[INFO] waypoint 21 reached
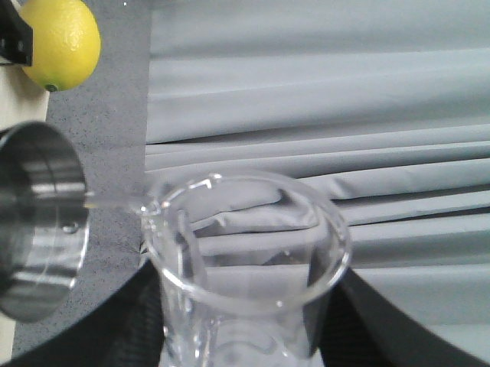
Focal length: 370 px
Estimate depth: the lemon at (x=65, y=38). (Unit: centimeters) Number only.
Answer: 28.9
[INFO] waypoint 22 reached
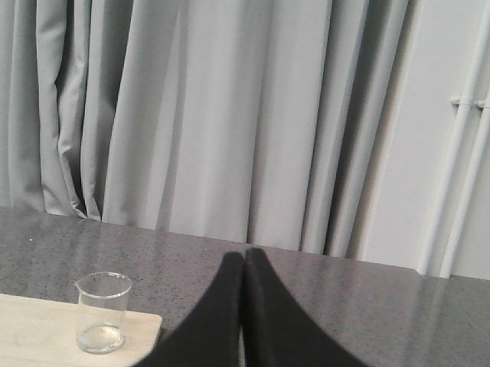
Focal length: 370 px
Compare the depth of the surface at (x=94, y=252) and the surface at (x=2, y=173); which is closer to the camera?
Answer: surface at (x=94, y=252)
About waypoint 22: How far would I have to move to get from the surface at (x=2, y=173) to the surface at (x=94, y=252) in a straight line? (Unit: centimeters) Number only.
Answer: 28.9
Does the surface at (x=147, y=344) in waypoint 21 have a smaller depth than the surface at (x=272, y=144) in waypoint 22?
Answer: Yes
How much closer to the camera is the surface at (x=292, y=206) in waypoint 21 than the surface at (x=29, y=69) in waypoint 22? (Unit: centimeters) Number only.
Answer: 58.7
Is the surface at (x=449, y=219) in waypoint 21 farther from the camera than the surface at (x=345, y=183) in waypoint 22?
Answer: No
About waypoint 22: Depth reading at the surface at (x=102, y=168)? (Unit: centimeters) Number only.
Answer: 73.9
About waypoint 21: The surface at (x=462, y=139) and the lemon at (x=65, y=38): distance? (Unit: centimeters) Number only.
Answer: 62.7
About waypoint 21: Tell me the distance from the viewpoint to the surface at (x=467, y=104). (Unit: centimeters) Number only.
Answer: 70.8
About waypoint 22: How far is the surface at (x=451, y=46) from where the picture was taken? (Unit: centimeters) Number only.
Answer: 70.1
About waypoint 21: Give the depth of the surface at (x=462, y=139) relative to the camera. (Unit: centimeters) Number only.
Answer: 65.2
